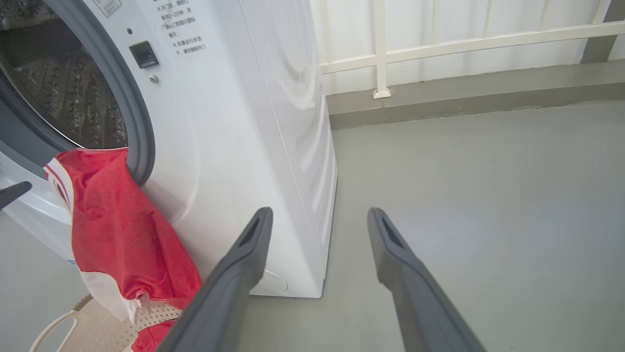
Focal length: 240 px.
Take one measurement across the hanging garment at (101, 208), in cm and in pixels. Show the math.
Actual size ≈ 27.0 cm
Edge pixels: (69, 151), (156, 303)
Apparent size = sqrt((156 - 69)^2 + (303 - 151)^2) = 175 px
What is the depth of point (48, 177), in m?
0.341
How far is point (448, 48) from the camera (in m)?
0.805
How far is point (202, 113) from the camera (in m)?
0.227
